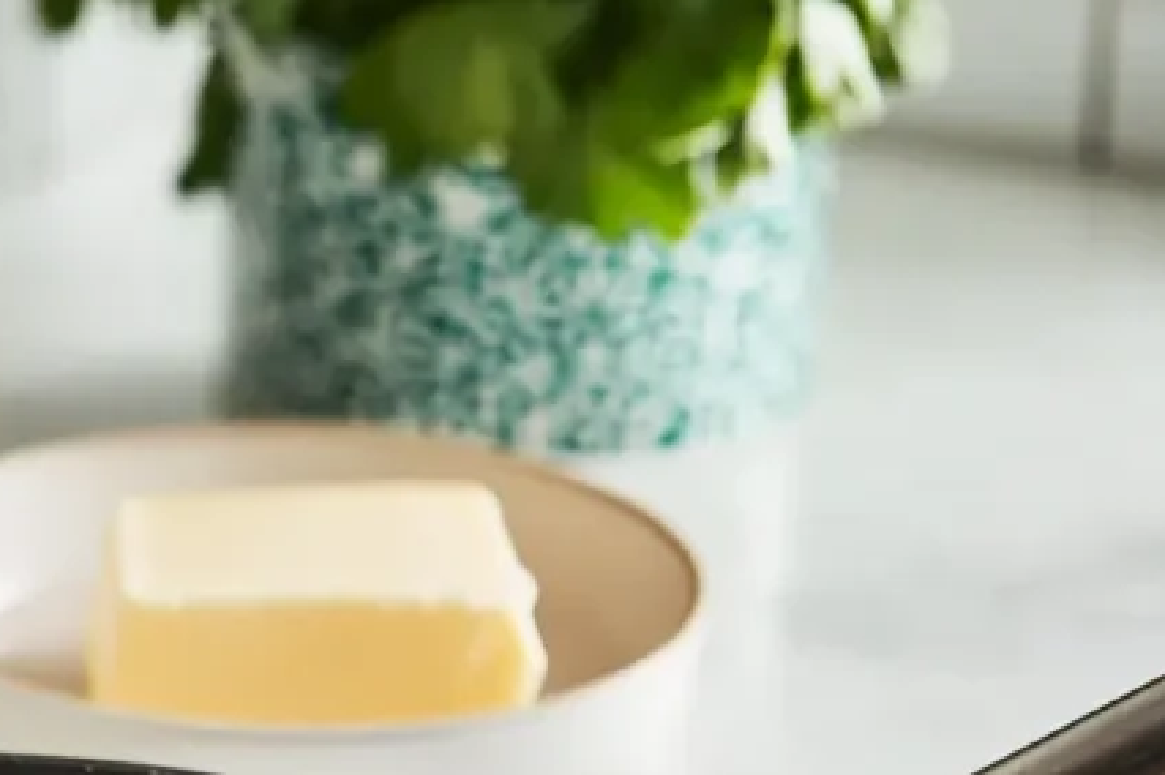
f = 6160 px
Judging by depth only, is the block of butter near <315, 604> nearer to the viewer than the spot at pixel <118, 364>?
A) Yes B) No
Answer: A)
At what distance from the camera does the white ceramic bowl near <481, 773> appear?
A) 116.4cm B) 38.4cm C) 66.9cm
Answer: A)
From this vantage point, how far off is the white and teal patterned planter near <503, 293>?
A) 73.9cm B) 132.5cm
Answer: B)
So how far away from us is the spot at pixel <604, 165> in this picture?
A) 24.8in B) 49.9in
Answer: B)
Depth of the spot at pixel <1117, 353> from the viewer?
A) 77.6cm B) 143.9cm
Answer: B)
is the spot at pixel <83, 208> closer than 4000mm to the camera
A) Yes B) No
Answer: A)
